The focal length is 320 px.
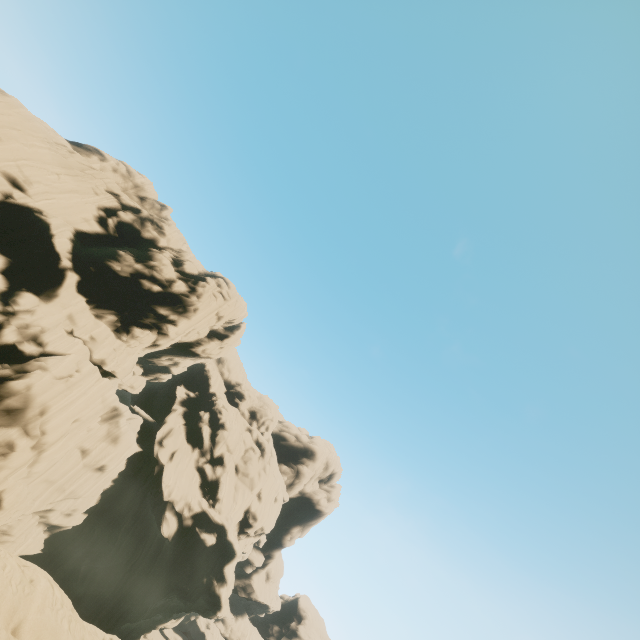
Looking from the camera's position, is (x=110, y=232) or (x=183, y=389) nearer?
(x=110, y=232)

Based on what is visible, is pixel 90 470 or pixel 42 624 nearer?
pixel 42 624

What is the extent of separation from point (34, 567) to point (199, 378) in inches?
2124

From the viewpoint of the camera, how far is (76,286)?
1282 inches

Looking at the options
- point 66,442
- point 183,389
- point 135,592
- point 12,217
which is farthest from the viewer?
point 183,389

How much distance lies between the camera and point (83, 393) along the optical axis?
29125 mm

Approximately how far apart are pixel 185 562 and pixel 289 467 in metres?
36.3

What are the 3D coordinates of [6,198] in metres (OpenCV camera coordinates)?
(-31.41, -12.17, 32.06)

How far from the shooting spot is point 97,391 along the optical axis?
101ft

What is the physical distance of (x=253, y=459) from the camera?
5300cm

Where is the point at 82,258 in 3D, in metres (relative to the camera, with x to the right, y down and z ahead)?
(-25.30, -6.55, 34.09)

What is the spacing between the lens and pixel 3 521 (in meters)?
26.2

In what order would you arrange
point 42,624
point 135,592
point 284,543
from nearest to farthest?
1. point 42,624
2. point 135,592
3. point 284,543

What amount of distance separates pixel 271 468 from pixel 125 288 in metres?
37.2

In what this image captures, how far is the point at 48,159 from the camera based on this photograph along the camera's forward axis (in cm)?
3625

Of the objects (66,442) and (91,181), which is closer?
(66,442)

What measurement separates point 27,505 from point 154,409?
26.1 metres

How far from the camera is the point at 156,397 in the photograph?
56.1 m

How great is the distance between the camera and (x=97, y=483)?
110 feet

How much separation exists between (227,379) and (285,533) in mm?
42895

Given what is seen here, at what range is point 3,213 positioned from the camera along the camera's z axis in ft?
102

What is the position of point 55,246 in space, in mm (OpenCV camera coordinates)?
(-26579, -7386, 32156)

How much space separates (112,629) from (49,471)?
18699mm
